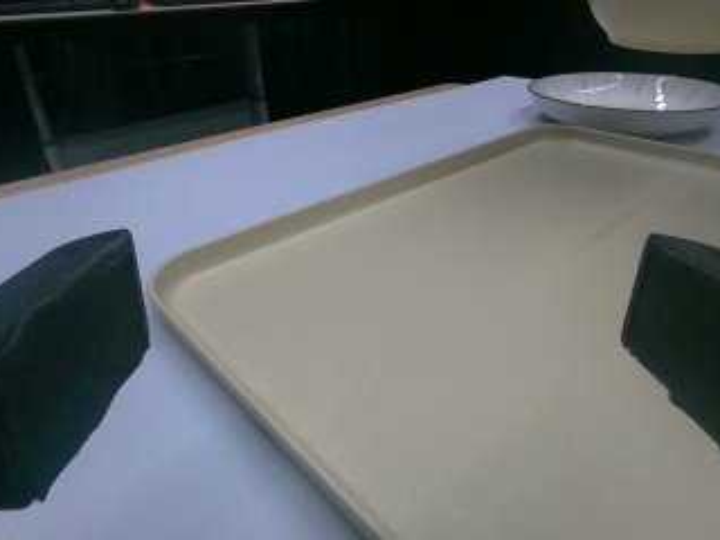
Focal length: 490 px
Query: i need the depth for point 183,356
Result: 7.9 in
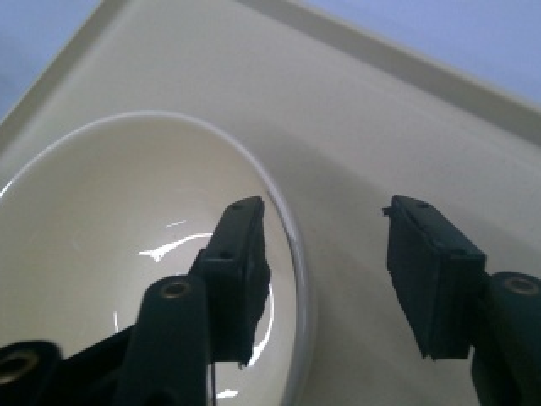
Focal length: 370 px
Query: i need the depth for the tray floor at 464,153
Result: 5.4 in
